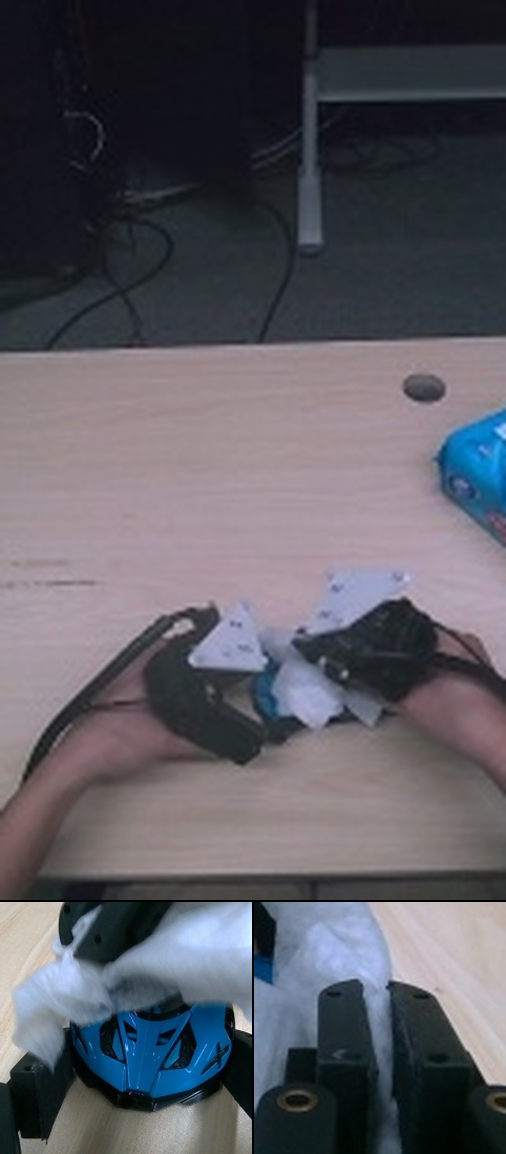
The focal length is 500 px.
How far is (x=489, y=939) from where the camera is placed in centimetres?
17.5

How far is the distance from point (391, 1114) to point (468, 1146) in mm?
19

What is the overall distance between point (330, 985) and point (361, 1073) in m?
0.031

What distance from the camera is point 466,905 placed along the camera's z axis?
179 mm

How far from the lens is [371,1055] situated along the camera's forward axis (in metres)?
0.072

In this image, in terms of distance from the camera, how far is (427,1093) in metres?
0.070

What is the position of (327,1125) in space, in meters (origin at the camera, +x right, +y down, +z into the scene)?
(-0.006, 0.012, 0.060)

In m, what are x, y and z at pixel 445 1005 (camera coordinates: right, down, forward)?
(0.020, -0.007, 0.160)

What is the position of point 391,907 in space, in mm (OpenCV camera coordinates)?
(4, -42, 169)

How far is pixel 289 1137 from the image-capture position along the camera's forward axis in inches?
2.29

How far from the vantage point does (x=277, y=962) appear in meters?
0.107

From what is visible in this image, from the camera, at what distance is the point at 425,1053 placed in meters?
0.072

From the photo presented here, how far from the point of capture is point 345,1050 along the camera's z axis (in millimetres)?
71

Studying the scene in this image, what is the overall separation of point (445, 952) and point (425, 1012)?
88 millimetres

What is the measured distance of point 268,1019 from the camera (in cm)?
9.4
